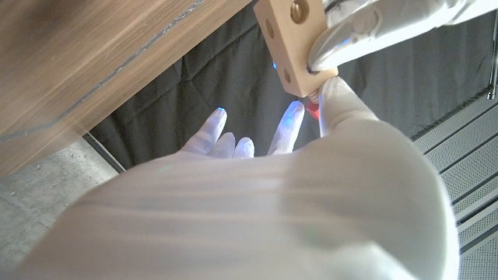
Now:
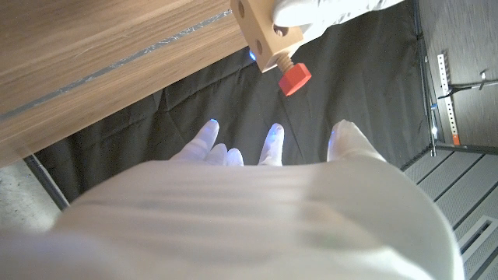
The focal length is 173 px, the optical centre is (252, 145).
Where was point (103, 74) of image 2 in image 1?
[130, 62]
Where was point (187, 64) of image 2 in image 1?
[204, 28]
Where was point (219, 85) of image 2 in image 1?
[237, 45]
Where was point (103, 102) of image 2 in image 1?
[132, 82]
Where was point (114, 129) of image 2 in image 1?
[146, 103]
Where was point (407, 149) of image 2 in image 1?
[457, 94]
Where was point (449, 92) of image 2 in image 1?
out of view
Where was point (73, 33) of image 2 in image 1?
[101, 39]
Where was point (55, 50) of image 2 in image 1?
[90, 56]
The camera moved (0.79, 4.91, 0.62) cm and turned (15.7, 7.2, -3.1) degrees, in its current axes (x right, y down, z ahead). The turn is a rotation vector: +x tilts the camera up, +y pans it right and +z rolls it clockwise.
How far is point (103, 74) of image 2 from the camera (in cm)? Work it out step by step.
Same point in image 1: (130, 62)
Lens distortion: small, but non-square pixels can throw off triangulation
Depth ~ 30.0 cm
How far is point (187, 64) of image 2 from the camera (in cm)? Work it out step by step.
Same point in image 1: (204, 28)
Lens distortion: small, but non-square pixels can throw off triangulation
Depth ~ 47.3 cm
